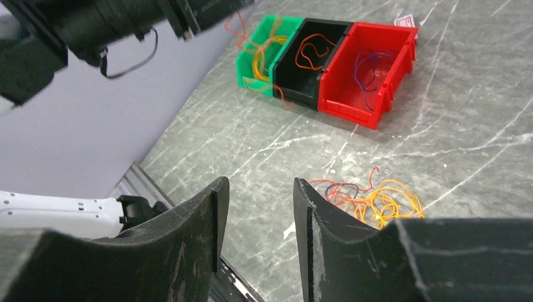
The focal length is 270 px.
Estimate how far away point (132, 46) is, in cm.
67.2
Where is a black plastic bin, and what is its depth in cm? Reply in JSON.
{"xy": [296, 80], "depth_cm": 62.3}
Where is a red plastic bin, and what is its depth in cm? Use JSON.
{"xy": [376, 38], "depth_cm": 51.6}
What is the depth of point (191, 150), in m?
0.71
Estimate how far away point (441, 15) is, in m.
0.54
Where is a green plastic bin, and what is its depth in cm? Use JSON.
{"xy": [291, 24], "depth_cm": 63.2}
